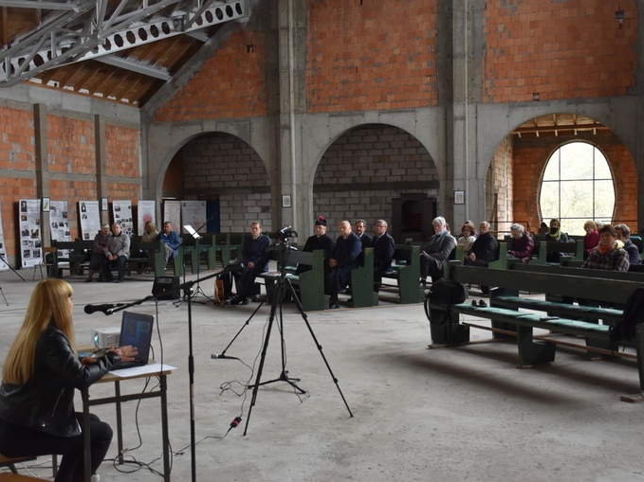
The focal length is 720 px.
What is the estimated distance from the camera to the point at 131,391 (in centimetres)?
557

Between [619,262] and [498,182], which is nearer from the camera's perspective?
[619,262]

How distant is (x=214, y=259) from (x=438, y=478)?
12935 mm

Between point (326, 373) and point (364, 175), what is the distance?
16.1m

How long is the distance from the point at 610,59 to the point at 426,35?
4.35 m

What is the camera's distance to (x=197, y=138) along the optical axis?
23415mm

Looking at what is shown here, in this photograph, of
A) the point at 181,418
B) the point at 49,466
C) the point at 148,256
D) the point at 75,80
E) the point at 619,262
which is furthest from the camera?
the point at 75,80

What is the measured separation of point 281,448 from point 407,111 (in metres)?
14.6

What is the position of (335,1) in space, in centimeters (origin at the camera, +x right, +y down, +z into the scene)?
(34, -614, 1829)

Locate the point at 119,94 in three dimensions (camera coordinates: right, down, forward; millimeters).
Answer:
(-5508, -4009, 19575)

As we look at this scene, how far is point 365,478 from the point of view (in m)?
3.78

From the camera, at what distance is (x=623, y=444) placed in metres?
4.21

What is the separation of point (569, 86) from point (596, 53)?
93 centimetres

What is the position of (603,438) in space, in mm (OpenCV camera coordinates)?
(1711, 1204, 4321)

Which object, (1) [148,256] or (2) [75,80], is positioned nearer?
(1) [148,256]

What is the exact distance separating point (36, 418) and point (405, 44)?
52.9 feet

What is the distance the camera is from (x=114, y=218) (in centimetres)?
1939

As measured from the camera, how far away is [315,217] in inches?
881

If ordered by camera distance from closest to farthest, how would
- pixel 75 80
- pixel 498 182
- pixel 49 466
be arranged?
1. pixel 49 466
2. pixel 75 80
3. pixel 498 182

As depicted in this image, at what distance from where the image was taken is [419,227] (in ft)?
70.1

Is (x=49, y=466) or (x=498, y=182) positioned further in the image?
(x=498, y=182)

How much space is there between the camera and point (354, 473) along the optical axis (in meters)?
3.85

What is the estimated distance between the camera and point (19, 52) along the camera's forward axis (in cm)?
1505
